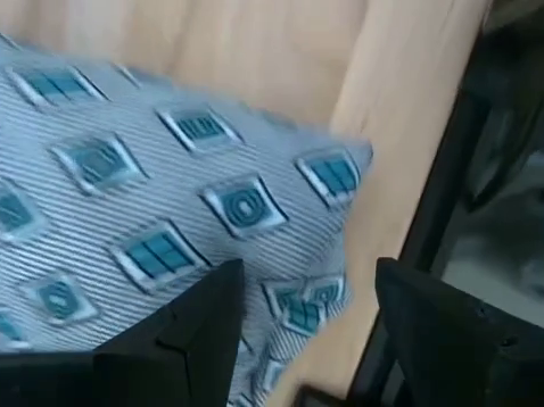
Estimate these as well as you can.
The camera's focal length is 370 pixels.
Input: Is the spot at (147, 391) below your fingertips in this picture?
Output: yes
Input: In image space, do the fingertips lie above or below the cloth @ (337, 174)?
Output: below
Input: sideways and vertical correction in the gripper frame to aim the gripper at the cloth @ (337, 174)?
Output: 10 mm to the right, 24 mm up
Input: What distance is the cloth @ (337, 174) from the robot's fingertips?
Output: 33 mm
